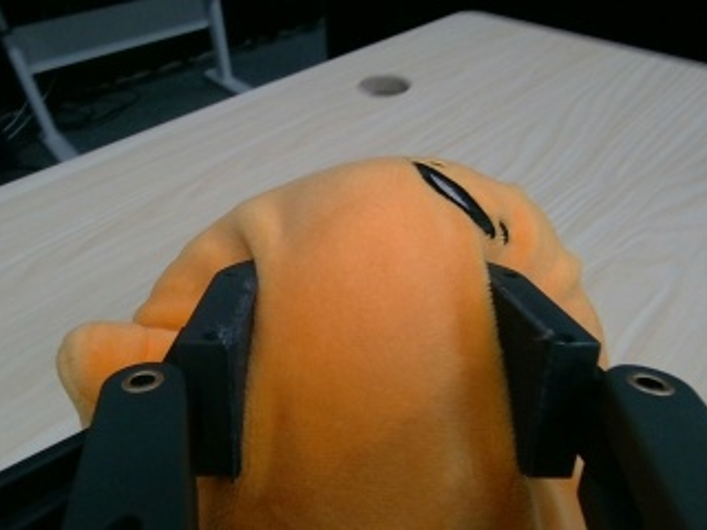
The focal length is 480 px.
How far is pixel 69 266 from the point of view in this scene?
0.917 feet

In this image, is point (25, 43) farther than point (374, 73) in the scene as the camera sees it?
Yes

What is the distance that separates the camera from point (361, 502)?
0.252 feet

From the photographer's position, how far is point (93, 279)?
272mm

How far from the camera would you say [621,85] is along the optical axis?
0.461m

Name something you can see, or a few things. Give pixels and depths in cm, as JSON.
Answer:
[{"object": "soft orange plush toy", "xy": [374, 332], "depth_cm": 8.2}]

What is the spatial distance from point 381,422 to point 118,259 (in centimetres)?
25.5

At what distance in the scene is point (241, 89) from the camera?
1996mm

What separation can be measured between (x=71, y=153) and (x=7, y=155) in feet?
0.690

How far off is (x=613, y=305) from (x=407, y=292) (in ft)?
0.716

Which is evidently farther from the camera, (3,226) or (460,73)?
(460,73)

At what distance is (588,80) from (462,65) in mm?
119

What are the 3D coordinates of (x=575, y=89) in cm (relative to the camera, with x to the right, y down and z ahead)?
(20.4, -16.2, 45.4)

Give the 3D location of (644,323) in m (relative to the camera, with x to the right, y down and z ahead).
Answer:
(0.148, 0.030, 0.253)

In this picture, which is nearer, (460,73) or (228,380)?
(228,380)

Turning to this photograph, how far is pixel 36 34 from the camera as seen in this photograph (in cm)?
159.9

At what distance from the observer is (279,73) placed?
7.060 feet

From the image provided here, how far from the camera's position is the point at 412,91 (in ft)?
1.483
